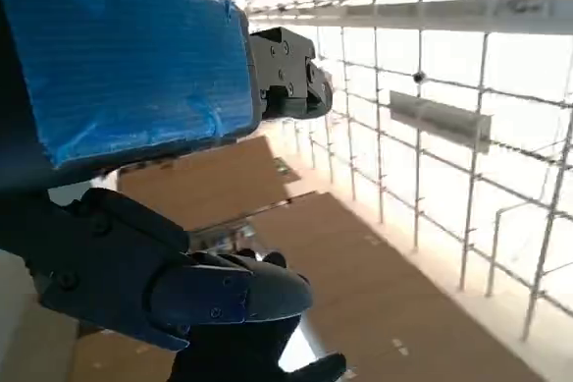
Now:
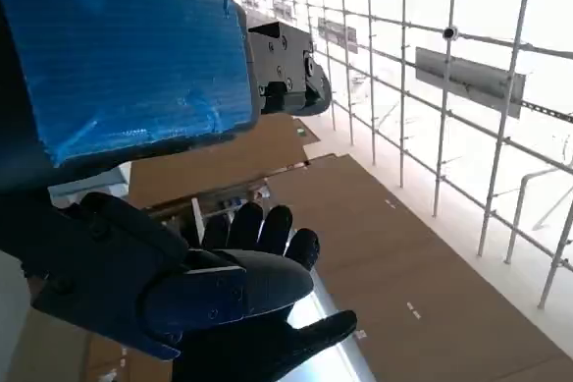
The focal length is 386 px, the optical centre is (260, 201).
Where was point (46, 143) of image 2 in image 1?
on the gripper
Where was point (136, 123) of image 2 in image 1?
on the gripper
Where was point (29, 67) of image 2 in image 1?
on the gripper
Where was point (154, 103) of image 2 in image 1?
on the gripper
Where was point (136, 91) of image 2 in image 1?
on the gripper
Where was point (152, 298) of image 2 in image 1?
moved
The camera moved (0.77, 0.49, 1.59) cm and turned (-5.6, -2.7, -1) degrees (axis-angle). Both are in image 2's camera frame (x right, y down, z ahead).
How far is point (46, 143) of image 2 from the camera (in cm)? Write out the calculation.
Same point in image 1: it moves with the camera, so can't triangulate
Depth by eye ≈ 5.4 cm
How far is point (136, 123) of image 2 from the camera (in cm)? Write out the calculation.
Same point in image 1: it moves with the camera, so can't triangulate
Depth by eye ≈ 6.0 cm
